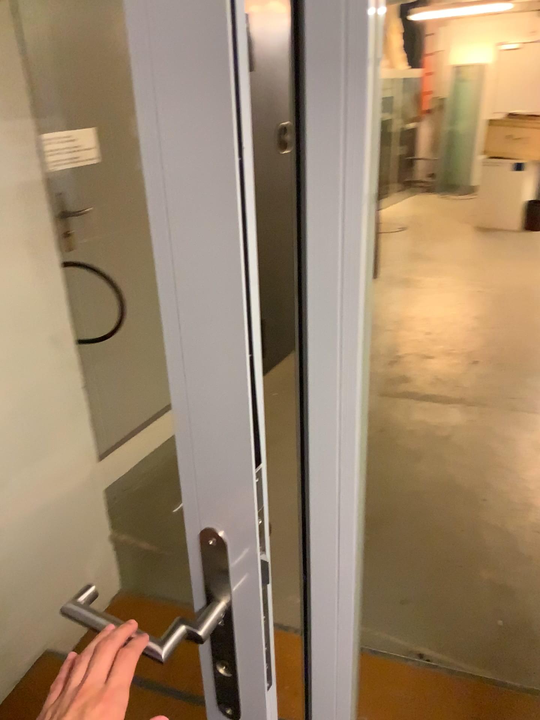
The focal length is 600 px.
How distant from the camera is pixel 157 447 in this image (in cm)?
308

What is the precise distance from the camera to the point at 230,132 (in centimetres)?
44

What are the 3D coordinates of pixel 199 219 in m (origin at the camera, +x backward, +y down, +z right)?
(-0.49, -0.11, -0.06)

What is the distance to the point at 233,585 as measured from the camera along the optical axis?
25.1 inches

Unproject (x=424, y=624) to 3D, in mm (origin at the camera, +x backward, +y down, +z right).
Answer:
(-2213, 1006, 576)

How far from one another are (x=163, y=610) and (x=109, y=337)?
1175 millimetres

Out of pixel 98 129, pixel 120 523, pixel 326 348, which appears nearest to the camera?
pixel 326 348

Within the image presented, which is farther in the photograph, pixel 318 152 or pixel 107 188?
pixel 107 188

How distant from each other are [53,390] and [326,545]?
130 cm

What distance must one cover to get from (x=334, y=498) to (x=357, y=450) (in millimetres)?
66

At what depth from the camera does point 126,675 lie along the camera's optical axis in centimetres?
56

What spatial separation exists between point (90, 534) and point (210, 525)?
5.37 ft

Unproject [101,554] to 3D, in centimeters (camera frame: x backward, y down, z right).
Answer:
(-215, 73, -60)

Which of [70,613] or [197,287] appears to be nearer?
[197,287]

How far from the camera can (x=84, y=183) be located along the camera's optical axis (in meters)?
2.46

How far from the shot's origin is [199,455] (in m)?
0.60

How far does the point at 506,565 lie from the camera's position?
247 cm

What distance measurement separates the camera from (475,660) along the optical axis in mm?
2057

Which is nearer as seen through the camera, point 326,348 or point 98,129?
point 326,348

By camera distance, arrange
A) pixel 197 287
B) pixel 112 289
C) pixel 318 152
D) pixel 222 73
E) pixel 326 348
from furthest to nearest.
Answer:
pixel 112 289, pixel 326 348, pixel 318 152, pixel 197 287, pixel 222 73

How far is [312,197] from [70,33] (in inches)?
80.9

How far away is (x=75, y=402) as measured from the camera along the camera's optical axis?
1.91 metres

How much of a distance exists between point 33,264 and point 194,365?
50.7 inches
